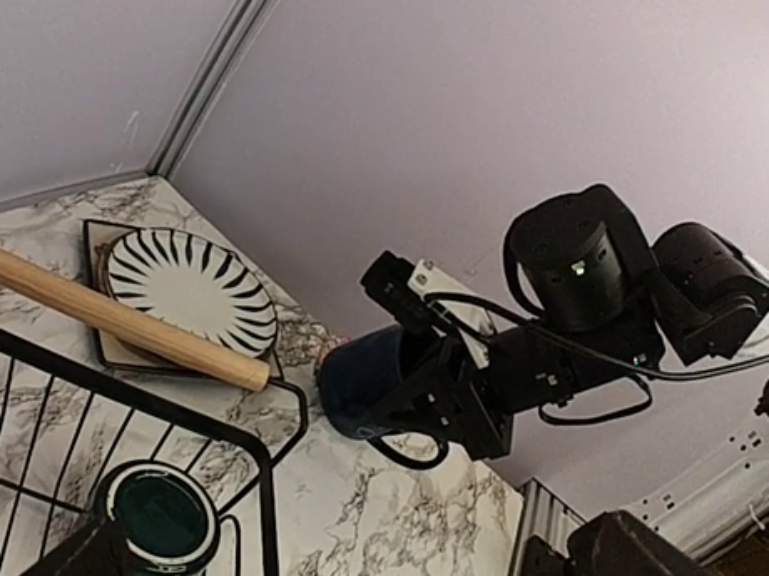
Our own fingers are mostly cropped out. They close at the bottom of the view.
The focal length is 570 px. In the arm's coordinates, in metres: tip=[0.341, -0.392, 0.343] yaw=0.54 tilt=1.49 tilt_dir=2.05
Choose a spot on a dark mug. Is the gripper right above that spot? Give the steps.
Dark mug: pixel (361, 371)
Where the gripper would land: below the image
Error right in the image ≈ 0.111 m
Error up in the image ≈ 0.272 m
Image right, in the arm's axes = (cos(yaw), sin(yaw)) = (cos(0.54), sin(0.54)) = (0.858, 0.514)
Image up, in the arm's axes = (-sin(yaw), cos(yaw)) = (-0.514, 0.858)
Move = error right × image right + error up × image up = 0.111 × (0.858, 0.514) + 0.272 × (-0.514, 0.858) = (-0.045, 0.290) m
New position = tip + move = (0.341, -0.392) + (-0.045, 0.290) = (0.296, -0.102) m
Distance to move = √((-0.045)² + 0.290²) = 0.293 m
Lined up (within 0.02 m)? 0.293 ≥ 0.02, so no
